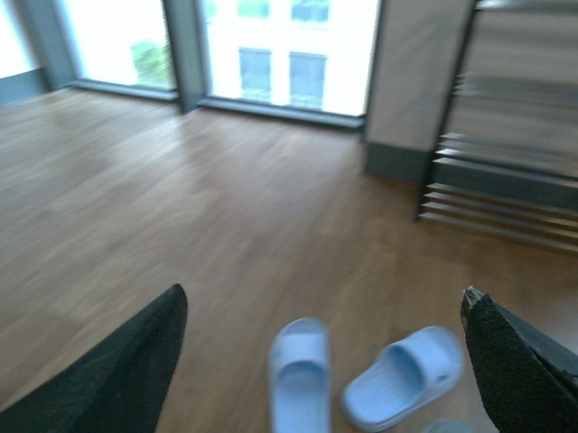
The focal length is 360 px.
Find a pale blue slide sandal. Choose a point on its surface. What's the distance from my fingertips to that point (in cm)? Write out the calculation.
Where the fingertips would meet: at (320, 297), depth ≈ 10.2 cm
Pale blue slide sandal: at (300, 370), depth ≈ 61.2 cm
Forward = object depth - fingertip depth = 61.2 - 10.2 = 51.0 cm
Right of the fingertips ≈ 1.1 cm
Down from the fingertips ≈ 23.2 cm
Total distance = √(forward² + right² + down²) = √(51.0² + 1.1² + 23.2²) = 56.0 cm
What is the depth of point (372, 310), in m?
0.737
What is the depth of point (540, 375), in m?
0.070
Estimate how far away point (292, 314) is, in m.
0.730
